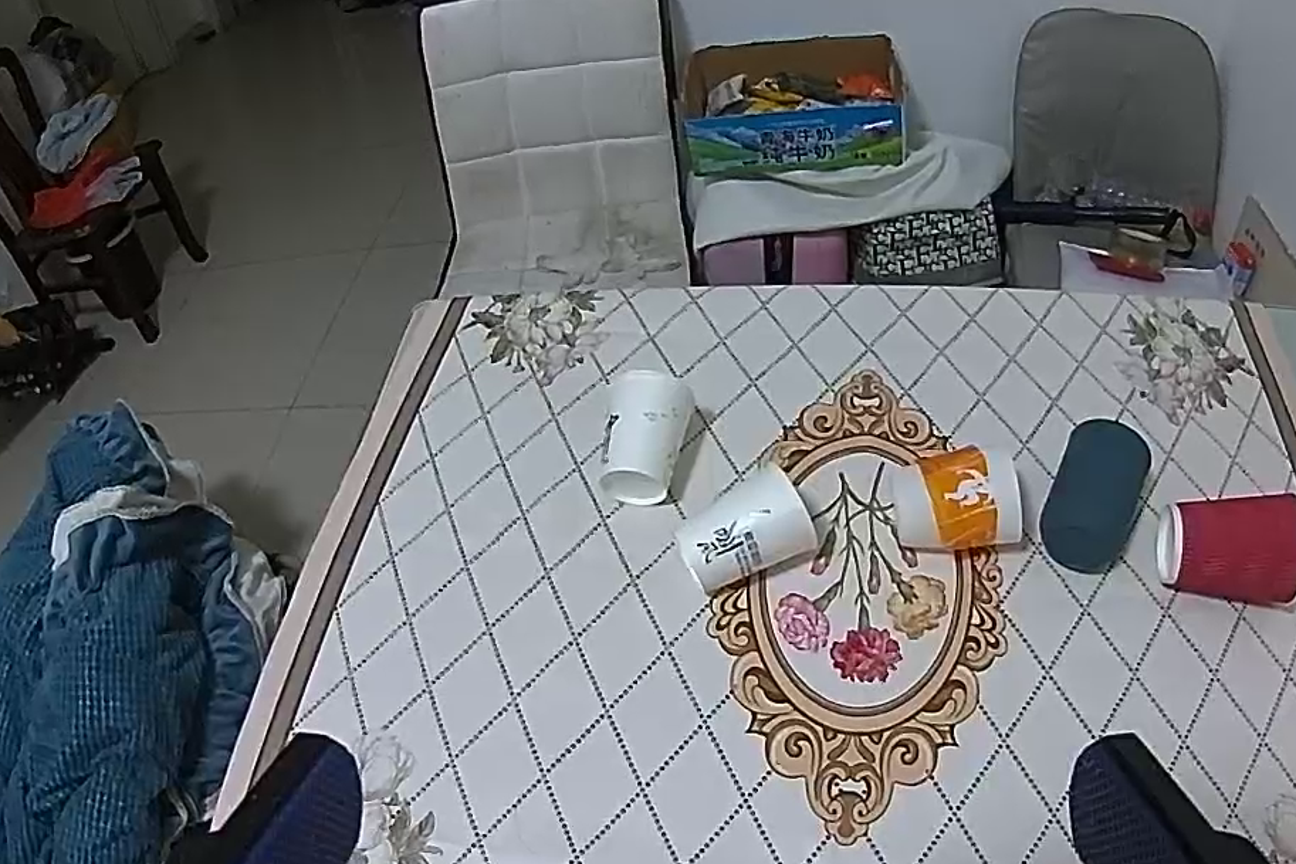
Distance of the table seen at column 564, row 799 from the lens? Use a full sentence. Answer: The range from the camera to the table is 21.2 inches.
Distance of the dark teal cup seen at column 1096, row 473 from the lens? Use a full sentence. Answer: The range from the camera to the dark teal cup seen at column 1096, row 473 is 23.7 inches.
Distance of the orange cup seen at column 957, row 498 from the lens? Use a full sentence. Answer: The range from the camera to the orange cup seen at column 957, row 498 is 23.2 inches.
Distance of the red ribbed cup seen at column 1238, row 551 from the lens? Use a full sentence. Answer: The range from the camera to the red ribbed cup seen at column 1238, row 551 is 21.5 inches.
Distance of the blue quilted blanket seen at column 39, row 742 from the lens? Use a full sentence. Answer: The range from the camera to the blue quilted blanket is 31.6 inches.
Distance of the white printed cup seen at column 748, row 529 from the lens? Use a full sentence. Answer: The range from the camera to the white printed cup seen at column 748, row 529 is 23.4 inches.
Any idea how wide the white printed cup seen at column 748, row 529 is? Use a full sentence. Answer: Edge to edge, the white printed cup seen at column 748, row 529 spans 2.5 inches.
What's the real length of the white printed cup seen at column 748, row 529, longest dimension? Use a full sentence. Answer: Measured end to end, the white printed cup seen at column 748, row 529 is approximately 3.6 inches.
